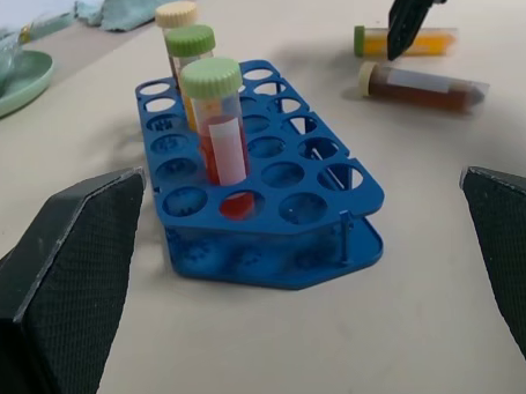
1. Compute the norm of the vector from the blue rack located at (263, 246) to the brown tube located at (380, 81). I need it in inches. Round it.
Around 9 in.
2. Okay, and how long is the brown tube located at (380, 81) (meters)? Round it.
Around 0.11 m.
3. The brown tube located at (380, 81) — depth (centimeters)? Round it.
Around 44 cm.
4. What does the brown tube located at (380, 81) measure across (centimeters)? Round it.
Around 3 cm.
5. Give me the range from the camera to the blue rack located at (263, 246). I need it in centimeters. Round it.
Around 29 cm.
